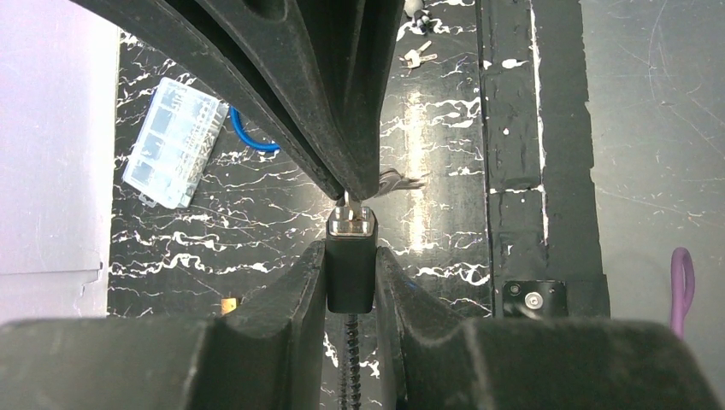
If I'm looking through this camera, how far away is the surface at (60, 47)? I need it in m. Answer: about 0.679 meters
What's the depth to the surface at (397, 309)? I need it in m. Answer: about 0.084 meters
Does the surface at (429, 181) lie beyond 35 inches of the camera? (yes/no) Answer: no
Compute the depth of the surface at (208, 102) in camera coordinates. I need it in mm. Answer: about 617 millimeters
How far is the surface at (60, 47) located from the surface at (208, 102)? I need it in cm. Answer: about 33.2 centimeters
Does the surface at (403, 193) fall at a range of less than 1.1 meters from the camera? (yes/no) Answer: yes
